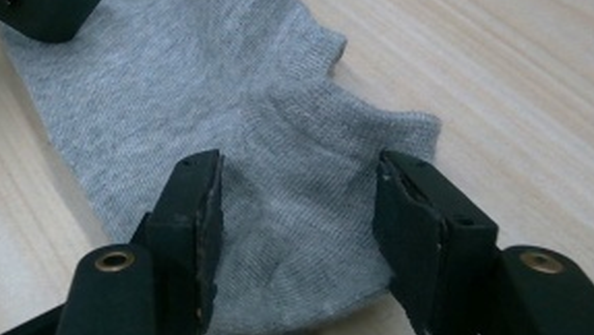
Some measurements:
Question: distance camera the spot at (439, 81)
A: 3.6 inches
B: 5.5 inches
Answer: B

Question: Depth of the spot at (234, 65) minus depth of the spot at (168, 317)?
A: 3.4 inches
B: 2.4 inches
C: 1.7 inches
D: 1.2 inches
Answer: C

Question: How far does the spot at (390, 195) lie from the point of view of this shot?
A: 3.4 inches
B: 0.8 inches
C: 7.1 inches
D: 1.6 inches
Answer: A

